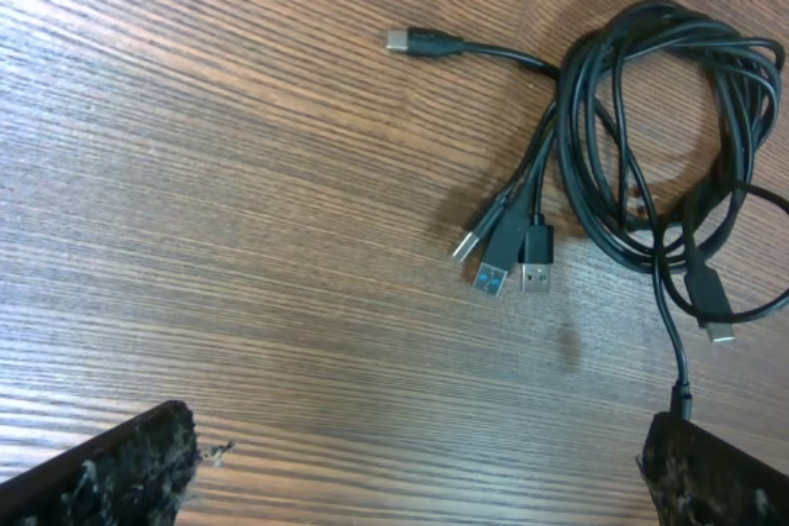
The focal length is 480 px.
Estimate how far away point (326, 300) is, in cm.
19.2
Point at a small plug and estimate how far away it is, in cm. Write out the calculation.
Location: (536, 253)
Opposite edges: (536, 214), (536, 291)
Size in the image = 291 − 214 = 77 px
Real size ≈ 3.4 cm
Distance from the camera = focal length × real size / size in the image = 480 × 3.4 / 77 = 21.2 cm
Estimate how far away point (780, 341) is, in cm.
28.0
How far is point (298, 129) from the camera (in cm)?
17.3
